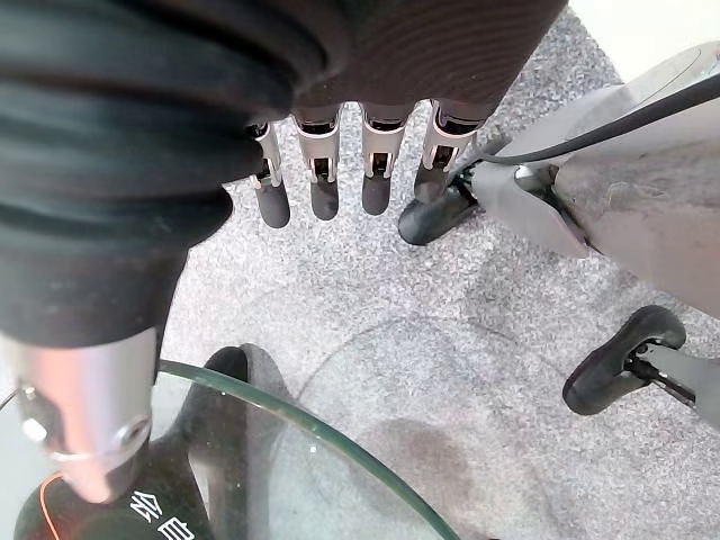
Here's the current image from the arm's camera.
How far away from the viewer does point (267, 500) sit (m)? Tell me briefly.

That's 0.228 m.

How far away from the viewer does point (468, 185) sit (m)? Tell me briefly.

That's 0.469 m.

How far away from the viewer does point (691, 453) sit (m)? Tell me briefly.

That's 0.556 m.

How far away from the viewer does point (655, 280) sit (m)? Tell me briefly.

That's 0.153 m.

